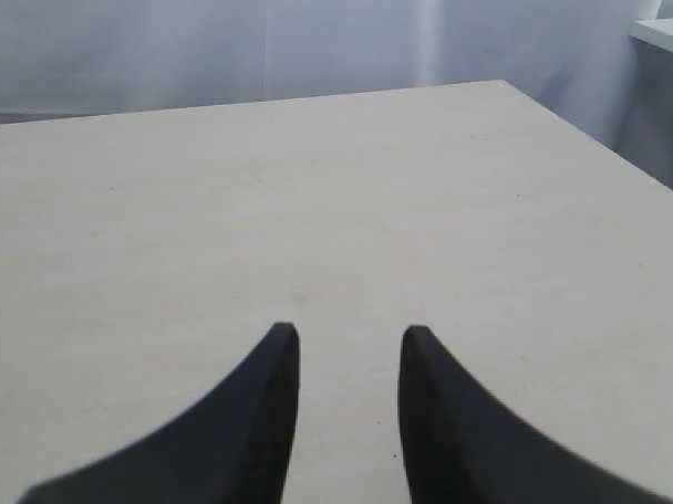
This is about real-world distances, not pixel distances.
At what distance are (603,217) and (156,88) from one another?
716 millimetres

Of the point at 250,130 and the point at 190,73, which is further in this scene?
the point at 190,73

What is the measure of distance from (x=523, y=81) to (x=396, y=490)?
967mm

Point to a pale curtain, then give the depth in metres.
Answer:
[317, 38], 0.903 metres

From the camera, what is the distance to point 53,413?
11.93 inches

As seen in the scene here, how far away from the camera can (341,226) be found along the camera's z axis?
1.448 ft

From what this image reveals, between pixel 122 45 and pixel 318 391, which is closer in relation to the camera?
pixel 318 391

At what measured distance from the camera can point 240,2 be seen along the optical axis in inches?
33.05

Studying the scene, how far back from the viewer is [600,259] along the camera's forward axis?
0.409 metres

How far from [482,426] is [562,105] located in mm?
1176

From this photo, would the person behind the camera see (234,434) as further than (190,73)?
No

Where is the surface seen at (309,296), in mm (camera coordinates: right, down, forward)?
(-19, 31, 375)

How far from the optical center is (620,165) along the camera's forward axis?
518 mm

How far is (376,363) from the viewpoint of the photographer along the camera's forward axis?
330mm

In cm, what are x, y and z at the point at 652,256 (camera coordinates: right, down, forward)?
(23.6, 0.3, 41.2)

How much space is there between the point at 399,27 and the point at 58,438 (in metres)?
0.839

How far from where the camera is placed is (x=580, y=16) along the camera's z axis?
1.010 metres

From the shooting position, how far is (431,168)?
1.692ft
